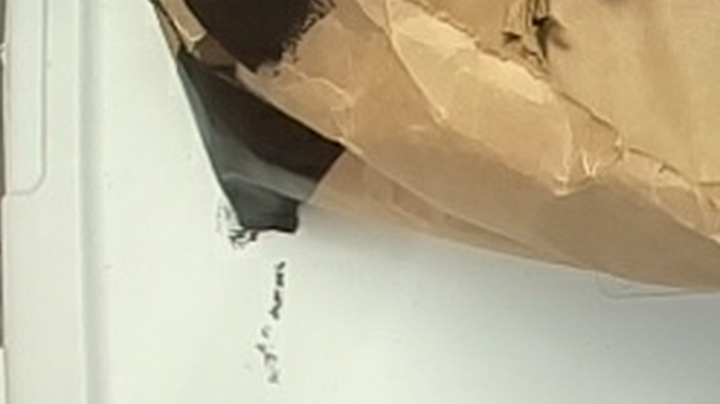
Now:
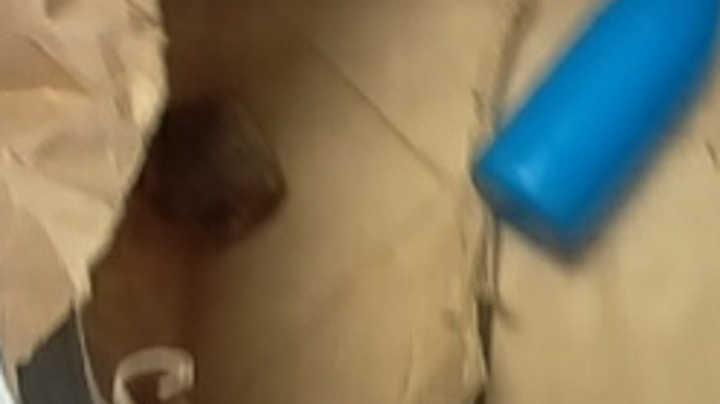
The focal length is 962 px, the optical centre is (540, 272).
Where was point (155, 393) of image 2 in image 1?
out of view
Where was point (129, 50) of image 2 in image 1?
out of view
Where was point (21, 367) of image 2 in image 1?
out of view
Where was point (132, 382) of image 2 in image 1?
out of view
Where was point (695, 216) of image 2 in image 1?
out of view
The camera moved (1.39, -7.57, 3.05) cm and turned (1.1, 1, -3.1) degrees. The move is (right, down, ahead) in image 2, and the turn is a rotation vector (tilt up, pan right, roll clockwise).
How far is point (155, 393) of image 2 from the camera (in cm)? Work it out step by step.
In image 1: out of view, so can't triangulate
Estimated depth ≈ 14.0 cm
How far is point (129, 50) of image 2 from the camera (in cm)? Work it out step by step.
In image 1: out of view, so can't triangulate
Estimated depth ≈ 17.3 cm
